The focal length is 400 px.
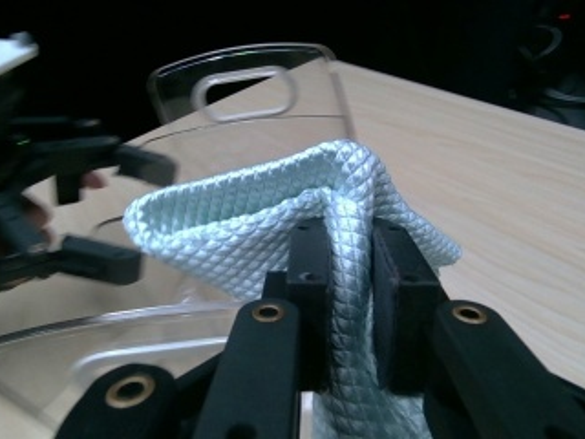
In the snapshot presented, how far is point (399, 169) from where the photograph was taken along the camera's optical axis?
411 mm

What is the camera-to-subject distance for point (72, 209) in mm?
435

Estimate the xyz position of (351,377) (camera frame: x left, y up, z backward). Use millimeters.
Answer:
(-13, -33, -83)

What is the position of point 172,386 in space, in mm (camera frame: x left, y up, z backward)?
(17, -24, -57)

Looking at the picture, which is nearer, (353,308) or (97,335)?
(353,308)

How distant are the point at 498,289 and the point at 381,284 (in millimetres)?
245

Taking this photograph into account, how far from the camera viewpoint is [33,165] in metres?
0.236

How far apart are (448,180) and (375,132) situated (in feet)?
0.398

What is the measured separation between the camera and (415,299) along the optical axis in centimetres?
7.1

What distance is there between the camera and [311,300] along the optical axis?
0.073 meters

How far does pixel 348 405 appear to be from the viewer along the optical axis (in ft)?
0.266

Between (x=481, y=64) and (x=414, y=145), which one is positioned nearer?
(x=414, y=145)

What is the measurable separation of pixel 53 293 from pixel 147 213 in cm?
30.0

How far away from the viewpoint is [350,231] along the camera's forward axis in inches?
3.72

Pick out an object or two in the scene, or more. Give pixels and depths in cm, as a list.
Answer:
- pale blue-white quilted cloth (284, 220): 10.6 cm

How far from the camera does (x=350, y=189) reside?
0.341 feet

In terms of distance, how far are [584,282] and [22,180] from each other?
37.5cm

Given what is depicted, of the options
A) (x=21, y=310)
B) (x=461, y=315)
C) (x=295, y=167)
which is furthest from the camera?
(x=21, y=310)
